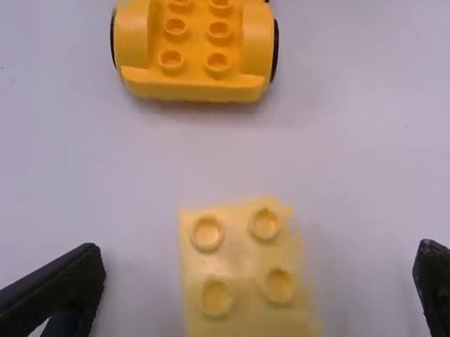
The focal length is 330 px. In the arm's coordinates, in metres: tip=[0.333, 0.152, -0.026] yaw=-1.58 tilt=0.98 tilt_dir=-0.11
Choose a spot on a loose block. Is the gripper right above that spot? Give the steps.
Loose block: at (248, 271)
Where the gripper would land: (258, 260)
Offset right in the picture ≈ -0.003 m
Offset up in the picture ≈ -0.003 m
Picture right, in the arm's axes = (cos(yaw), sin(yaw)) = (cos(-1.58), sin(-1.58)) = (-0.009, -1.000)
Picture up, in the arm's axes = (-sin(yaw), cos(yaw)) = (1.000, -0.009)
Move = offset right × picture right + offset up × picture up = -0.003 × (-0.009, -1.000) + (-0.003) × (1.000, -0.009) = (-0.003, 0.003) m
New position = tip + move = (0.333, 0.152) + (-0.003, 0.003) = (0.330, 0.155) m
Length of the move = √((-0.003)² + 0.003²) = 0.004 m
Lined up (within 0.02 m)? 0.004 < 0.02, so yes
